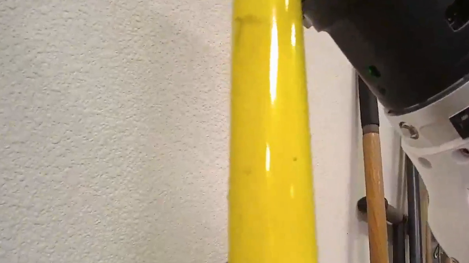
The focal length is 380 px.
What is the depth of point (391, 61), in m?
0.178
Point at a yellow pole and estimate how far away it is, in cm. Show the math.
Location: (271, 202)
Edges: (230, 140), (310, 136)
Span in pixels = √((310 − 230)² + (140 − 136)²) = 80 px
Physical span ≈ 2.4 cm
Distance from the camera = focal length × physical span / span in pixels = 380 × 2.4 / 80 = 11.4 cm
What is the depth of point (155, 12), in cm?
36.4
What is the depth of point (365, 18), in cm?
17.2
